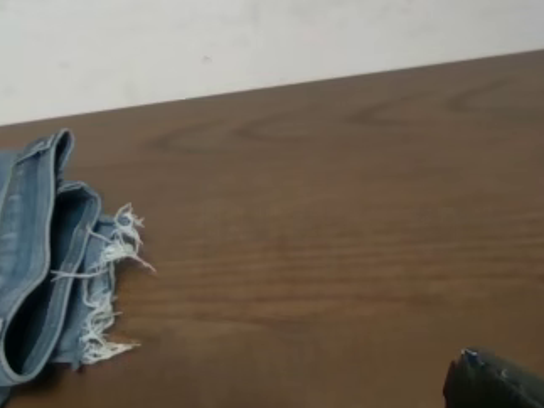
Prompt: Distance of the point at (14, 289) relative to the point at (364, 201)? I need it in cm.
Response: Just about 25.9 centimeters.

Prompt: Which sits in front relative to the camera, the point at (364, 201) or the point at (346, 326)?
Response: Going with the point at (346, 326).

Prompt: Looking at this photo, what's the depth of the point at (133, 206)? I need it in cm.
Response: I'd estimate 44.0 centimeters.

Prompt: Give me the range from the camera to the point at (221, 223). I need it in cm.
Response: About 41.5 centimeters from the camera.

